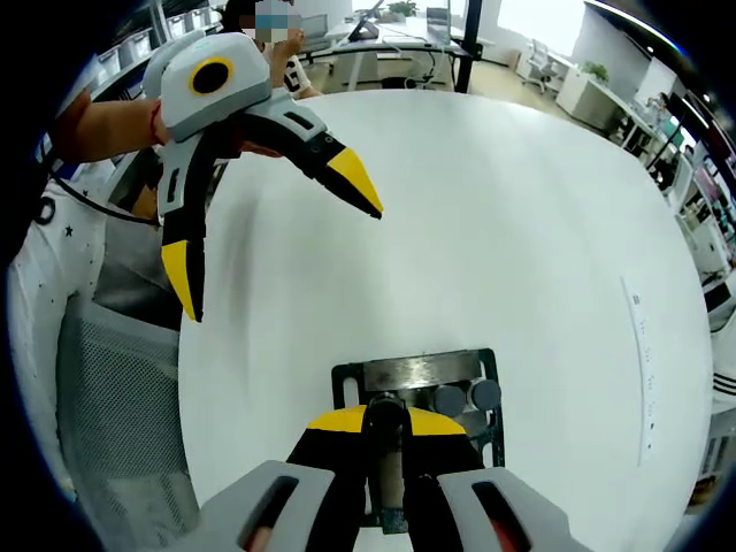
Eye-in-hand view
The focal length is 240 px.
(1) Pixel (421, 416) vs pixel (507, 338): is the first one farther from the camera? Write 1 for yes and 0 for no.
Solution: 0
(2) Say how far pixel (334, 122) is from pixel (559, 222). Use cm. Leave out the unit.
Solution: 37
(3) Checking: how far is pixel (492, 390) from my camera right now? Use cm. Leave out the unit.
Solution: 13
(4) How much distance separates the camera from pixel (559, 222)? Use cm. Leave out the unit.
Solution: 25
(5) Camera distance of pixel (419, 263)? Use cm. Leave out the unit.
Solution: 23
